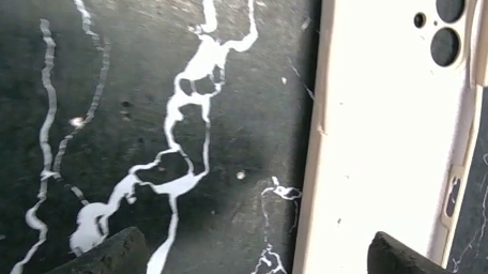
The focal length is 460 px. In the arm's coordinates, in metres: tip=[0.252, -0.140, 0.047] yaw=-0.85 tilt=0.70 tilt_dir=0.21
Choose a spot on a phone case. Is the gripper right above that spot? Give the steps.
Phone case: pixel (384, 128)
Spot straight below the gripper: (223, 210)
Offset right in the picture: about 0.069 m
Offset up in the picture: about 0.029 m
Picture right, in the arm's axes = (cos(yaw), sin(yaw)) = (cos(-0.85), sin(-0.85)) = (0.660, -0.751)
Picture up, in the arm's axes = (-sin(yaw), cos(yaw)) = (0.751, 0.660)
Move = offset right * picture right + offset up * picture up = 0.069 * (0.660, -0.751) + 0.029 * (0.751, 0.660) = (0.067, -0.033) m
Target = tip + move = (0.252, -0.140) + (0.067, -0.033) = (0.319, -0.173) m
Distance to move = sqrt(0.067^2 + (-0.033)^2) = 0.075 m
Lined up (within 0.02 m)? 0.075 >= 0.02, so no
